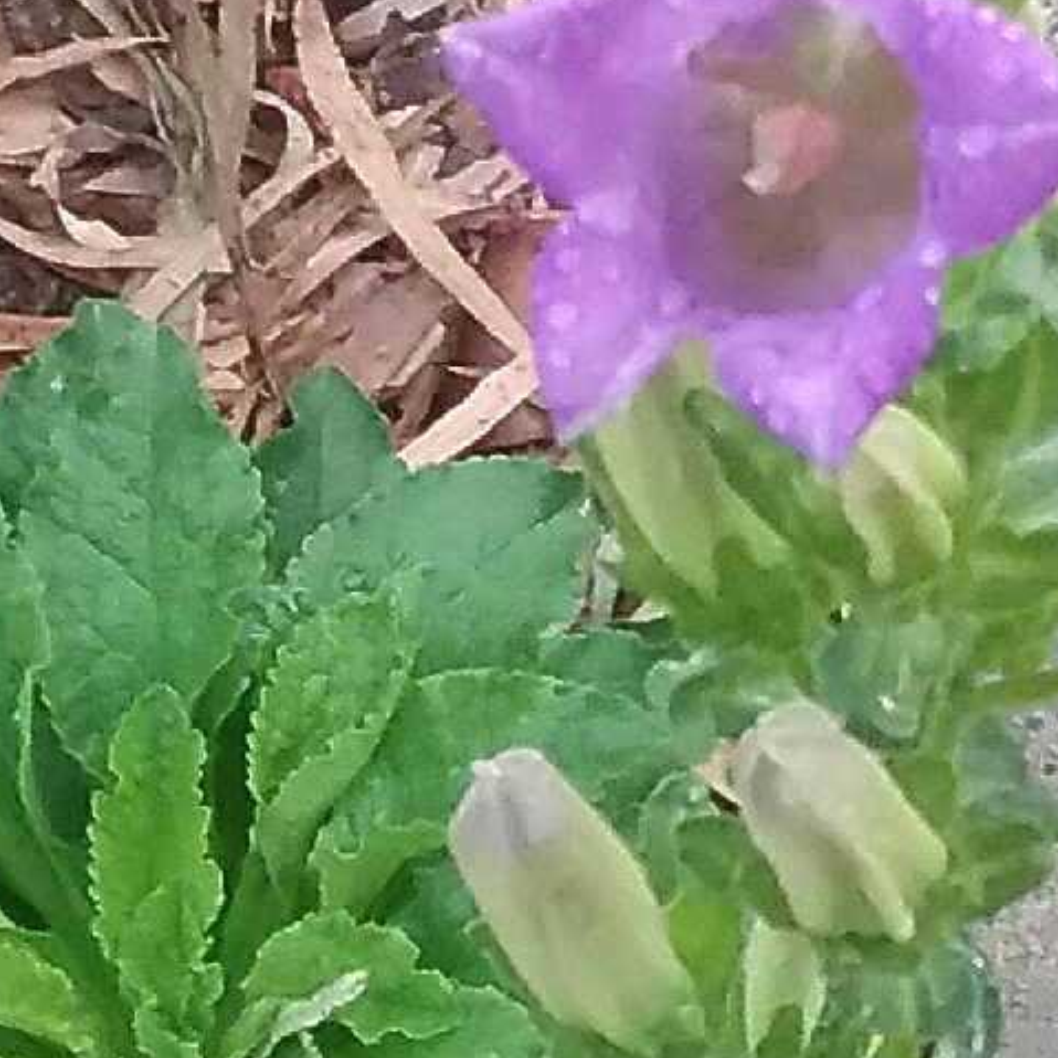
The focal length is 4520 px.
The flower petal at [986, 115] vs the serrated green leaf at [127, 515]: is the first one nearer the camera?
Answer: yes
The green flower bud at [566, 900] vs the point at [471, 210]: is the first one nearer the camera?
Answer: yes
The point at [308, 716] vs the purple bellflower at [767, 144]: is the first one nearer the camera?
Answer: no
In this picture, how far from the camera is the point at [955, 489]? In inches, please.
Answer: approx. 15.5 in
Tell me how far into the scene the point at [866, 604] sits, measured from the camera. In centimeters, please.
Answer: approx. 40.1 cm
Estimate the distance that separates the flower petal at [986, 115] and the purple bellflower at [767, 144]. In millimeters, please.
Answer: approx. 29 mm
